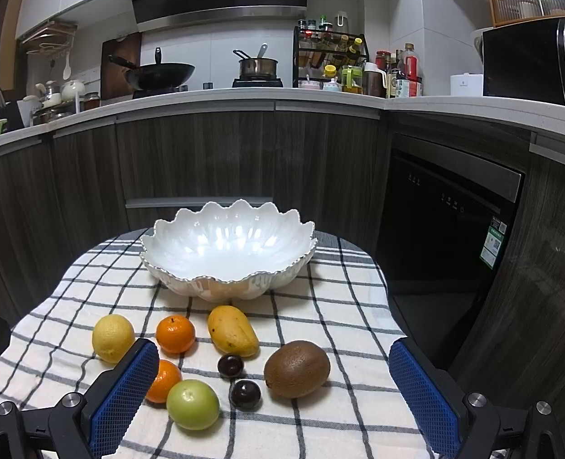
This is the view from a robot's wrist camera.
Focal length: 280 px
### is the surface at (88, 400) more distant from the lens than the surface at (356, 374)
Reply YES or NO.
NO

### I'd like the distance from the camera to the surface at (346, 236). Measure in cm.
103.4 cm

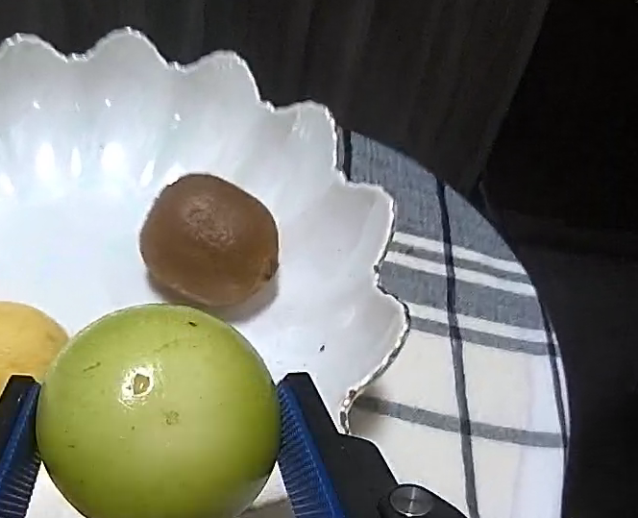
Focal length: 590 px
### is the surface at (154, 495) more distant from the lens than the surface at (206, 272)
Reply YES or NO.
NO

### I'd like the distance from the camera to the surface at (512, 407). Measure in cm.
28.4 cm

